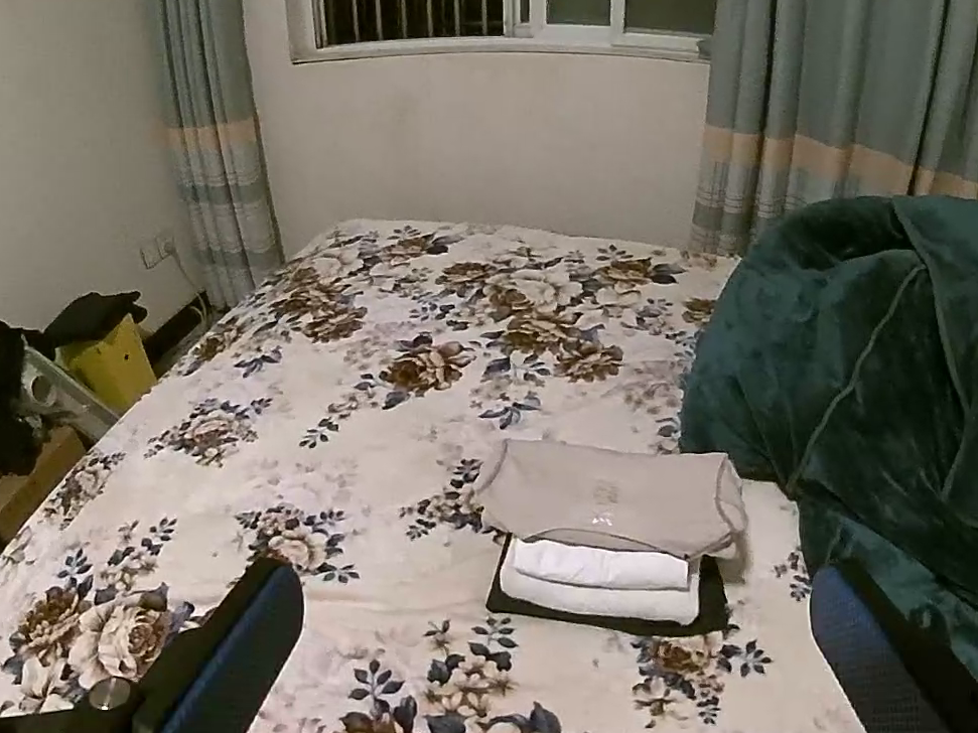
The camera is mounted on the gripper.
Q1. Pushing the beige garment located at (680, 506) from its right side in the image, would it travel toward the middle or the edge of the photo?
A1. The middle.

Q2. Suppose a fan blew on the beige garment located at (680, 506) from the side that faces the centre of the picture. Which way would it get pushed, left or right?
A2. Right.

